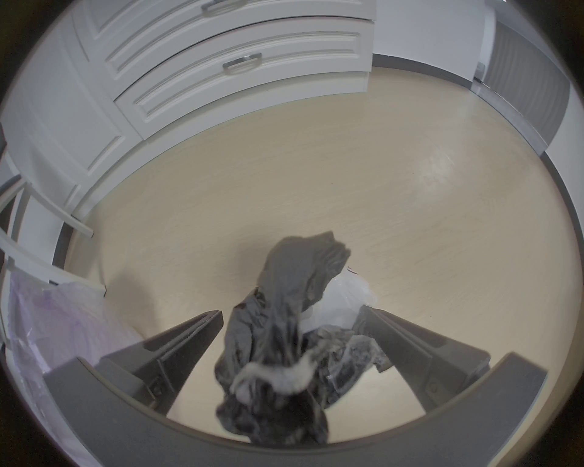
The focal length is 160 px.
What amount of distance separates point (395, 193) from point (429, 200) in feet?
0.209

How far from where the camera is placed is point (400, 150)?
25.9 cm

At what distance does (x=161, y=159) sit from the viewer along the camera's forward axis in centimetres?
40.3

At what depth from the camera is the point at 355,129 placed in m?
0.302

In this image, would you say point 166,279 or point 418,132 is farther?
point 418,132

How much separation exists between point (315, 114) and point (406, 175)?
11.10 inches

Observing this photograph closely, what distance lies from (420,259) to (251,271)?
22.7 cm

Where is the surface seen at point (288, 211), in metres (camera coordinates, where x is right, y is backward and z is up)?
(-0.004, -0.231, 0.033)

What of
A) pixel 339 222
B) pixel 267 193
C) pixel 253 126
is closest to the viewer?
pixel 339 222

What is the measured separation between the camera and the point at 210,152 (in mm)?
345

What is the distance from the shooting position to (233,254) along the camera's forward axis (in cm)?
21.5

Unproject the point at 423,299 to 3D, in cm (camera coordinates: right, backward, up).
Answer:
(16.4, -15.1, -8.1)

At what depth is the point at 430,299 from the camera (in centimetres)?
14.9

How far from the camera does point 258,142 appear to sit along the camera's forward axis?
0.324 m

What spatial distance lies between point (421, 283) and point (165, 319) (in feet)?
1.220

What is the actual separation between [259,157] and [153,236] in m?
0.272

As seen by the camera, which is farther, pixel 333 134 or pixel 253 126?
pixel 253 126

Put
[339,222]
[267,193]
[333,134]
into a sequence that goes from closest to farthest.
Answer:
[339,222] → [267,193] → [333,134]

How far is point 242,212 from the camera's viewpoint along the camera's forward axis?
243mm

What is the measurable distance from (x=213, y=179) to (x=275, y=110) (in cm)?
29.9

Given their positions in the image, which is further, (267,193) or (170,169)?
(170,169)

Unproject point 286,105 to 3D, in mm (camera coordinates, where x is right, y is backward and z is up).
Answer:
(-16, -406, 400)

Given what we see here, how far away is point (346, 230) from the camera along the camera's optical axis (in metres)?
0.205
